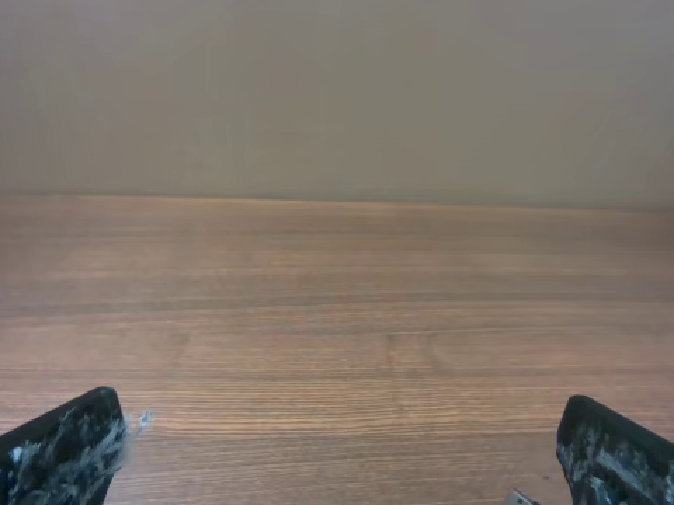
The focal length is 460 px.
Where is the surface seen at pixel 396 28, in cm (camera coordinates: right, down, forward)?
(7.1, -26.7, 53.9)

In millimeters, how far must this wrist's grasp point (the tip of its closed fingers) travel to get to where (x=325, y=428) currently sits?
223

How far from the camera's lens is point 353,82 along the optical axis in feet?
1.859

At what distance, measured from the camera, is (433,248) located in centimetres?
52.4

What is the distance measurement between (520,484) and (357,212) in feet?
1.286

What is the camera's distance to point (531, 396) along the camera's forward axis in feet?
1.096

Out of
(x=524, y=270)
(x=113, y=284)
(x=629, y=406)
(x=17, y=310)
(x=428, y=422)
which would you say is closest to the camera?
(x=428, y=422)

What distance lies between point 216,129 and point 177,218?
12.4 centimetres

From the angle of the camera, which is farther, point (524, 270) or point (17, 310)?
point (524, 270)

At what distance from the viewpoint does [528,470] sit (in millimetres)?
280

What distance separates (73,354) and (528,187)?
592 millimetres

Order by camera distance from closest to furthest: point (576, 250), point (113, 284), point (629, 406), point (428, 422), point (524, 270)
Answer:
point (428, 422), point (629, 406), point (113, 284), point (524, 270), point (576, 250)

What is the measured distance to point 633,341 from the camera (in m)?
0.396

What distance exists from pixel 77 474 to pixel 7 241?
0.508 m

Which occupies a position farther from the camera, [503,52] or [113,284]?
[503,52]

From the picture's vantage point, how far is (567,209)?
65.1cm

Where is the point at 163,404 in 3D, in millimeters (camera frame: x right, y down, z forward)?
(-118, 104, 311)

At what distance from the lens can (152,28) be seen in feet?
1.712

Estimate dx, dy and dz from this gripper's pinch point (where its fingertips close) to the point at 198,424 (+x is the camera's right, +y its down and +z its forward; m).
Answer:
(-0.092, 0.079, 0.204)

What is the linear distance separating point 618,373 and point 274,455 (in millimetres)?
279

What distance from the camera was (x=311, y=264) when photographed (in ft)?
1.580

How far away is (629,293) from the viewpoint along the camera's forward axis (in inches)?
18.29

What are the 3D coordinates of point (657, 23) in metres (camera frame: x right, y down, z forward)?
(0.399, -0.286, 0.551)

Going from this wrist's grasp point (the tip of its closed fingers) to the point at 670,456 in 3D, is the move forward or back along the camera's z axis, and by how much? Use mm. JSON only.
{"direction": "back", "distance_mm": 30}

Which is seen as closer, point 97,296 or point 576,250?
point 97,296

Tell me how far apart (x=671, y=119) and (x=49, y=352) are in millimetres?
777

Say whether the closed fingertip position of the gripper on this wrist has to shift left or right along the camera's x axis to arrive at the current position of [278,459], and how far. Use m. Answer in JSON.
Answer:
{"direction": "left", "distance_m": 0.037}
